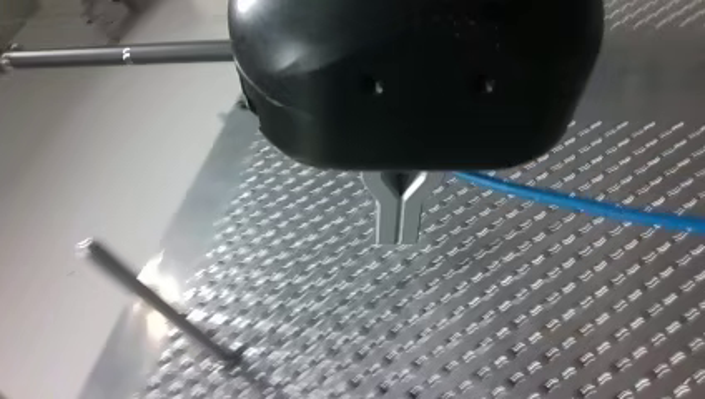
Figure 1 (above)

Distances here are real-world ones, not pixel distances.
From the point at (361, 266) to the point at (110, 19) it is 2.277 metres.
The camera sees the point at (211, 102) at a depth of 1.780 metres.
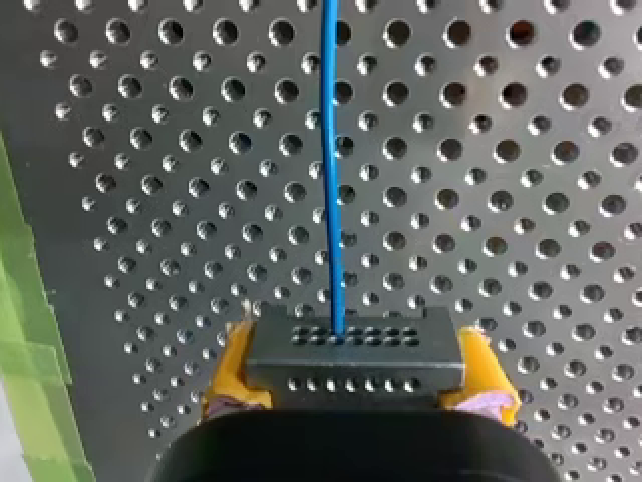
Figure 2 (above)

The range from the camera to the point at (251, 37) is 0.215 metres.
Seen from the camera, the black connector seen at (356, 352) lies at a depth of 0.110 metres.
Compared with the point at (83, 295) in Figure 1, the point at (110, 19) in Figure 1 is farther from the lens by 0.837 metres.
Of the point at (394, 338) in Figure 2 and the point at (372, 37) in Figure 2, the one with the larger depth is the point at (372, 37) in Figure 2.
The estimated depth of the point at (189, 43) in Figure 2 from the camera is 0.221 metres.
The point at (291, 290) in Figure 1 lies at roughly 0.396 metres from the camera.
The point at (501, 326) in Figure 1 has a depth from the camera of 0.338 metres.
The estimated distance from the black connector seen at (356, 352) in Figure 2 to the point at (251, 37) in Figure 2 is 0.143 metres.
